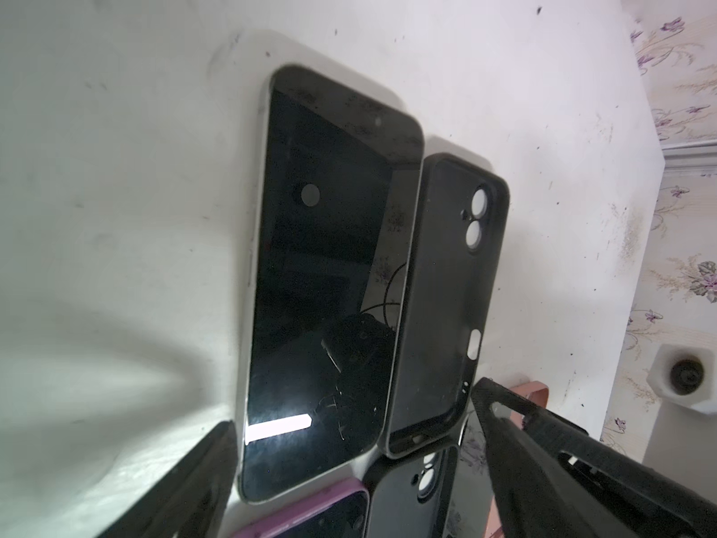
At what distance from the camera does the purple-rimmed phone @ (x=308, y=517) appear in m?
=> 0.128
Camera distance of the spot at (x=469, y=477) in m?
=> 0.210
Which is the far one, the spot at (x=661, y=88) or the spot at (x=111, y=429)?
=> spot at (x=661, y=88)
